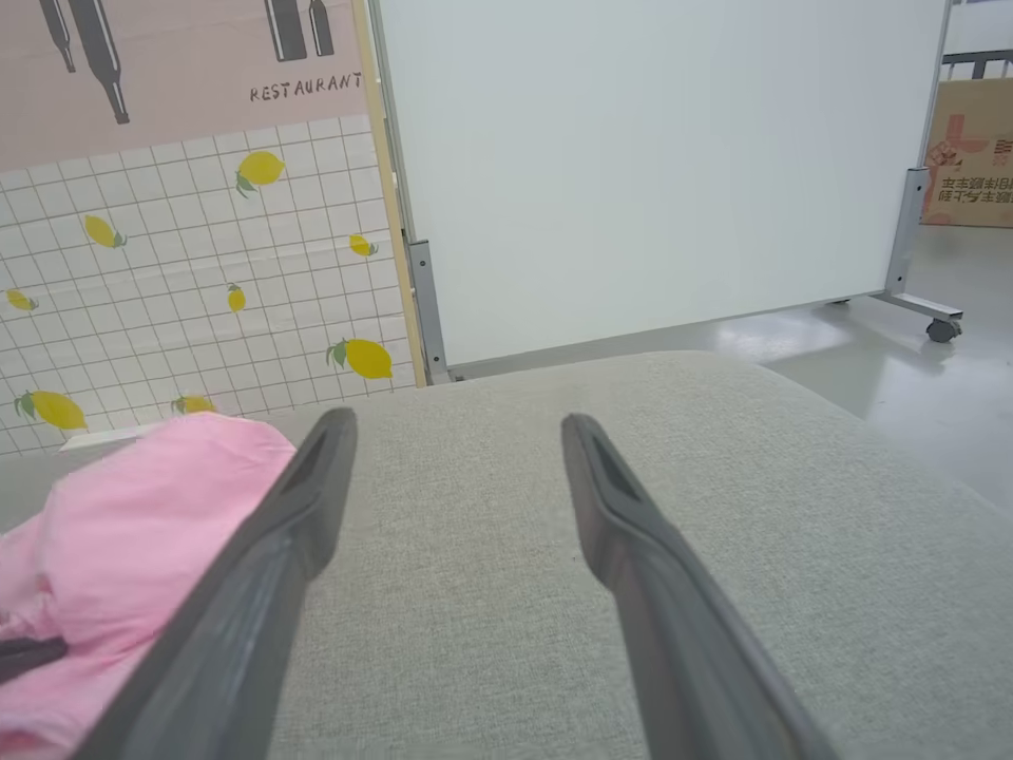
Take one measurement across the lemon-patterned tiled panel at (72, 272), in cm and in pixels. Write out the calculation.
Real size ≈ 46.8 cm
Endpoints: (55, 166), (98, 430)
Size in the image = √((98 − 55)² + (430 − 166)²) = 267 px
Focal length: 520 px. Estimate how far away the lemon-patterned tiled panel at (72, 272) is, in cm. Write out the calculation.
Distance from the camera = focal length × real size / size in the image = 520 × 46.8 / 267 = 91.1 cm
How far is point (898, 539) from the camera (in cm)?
26.3
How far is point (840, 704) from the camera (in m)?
0.193
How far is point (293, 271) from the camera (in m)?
0.896
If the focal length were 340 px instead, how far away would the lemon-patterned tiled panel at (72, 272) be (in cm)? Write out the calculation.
Distance from the camera = focal length × real size / size in the image = 340 × 46.8 / 267 = 59.6 cm
